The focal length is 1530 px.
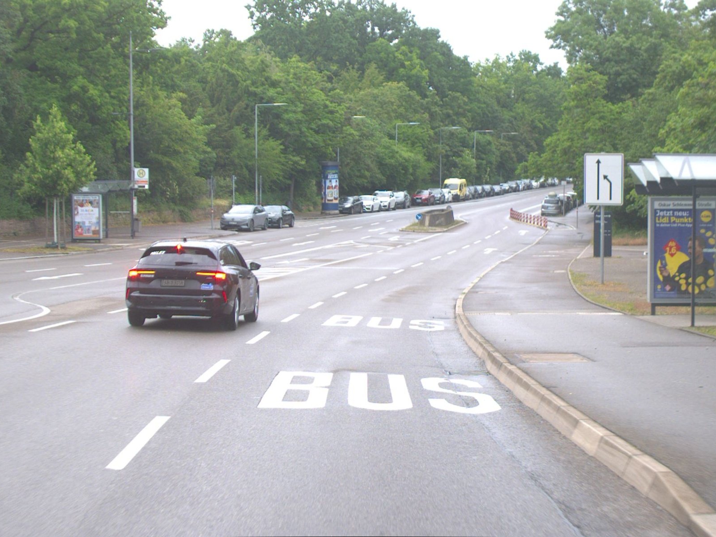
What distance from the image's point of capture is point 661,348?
750 inches

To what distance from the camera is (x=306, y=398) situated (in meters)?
14.6

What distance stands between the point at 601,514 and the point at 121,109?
70.4m

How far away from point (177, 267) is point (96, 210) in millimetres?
48051

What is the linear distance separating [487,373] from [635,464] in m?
8.69

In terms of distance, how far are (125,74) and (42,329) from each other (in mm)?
56886

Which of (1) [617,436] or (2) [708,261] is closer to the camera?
(1) [617,436]

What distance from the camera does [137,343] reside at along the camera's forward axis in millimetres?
20493

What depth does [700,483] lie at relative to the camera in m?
8.73

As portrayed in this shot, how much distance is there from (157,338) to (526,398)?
7902mm

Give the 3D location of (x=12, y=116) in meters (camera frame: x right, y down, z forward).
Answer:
(-16.10, -7.03, 71.34)

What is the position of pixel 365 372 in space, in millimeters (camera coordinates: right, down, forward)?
(83, 1177, 17450)

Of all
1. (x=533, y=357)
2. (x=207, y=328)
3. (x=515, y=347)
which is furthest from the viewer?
(x=207, y=328)

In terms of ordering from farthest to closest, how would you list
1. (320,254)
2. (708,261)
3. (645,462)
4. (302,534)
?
(320,254)
(708,261)
(645,462)
(302,534)

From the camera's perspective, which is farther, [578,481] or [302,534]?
[578,481]

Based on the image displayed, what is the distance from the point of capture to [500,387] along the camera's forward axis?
16378 millimetres

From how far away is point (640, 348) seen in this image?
19169 mm

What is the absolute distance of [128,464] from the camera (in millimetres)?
9990

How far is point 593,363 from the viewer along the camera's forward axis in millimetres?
17118

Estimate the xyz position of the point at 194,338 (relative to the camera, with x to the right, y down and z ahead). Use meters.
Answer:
(-2.37, 1.02, 22.23)

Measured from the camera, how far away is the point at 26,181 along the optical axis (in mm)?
74403

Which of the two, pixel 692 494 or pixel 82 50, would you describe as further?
pixel 82 50

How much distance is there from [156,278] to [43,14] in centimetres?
5539
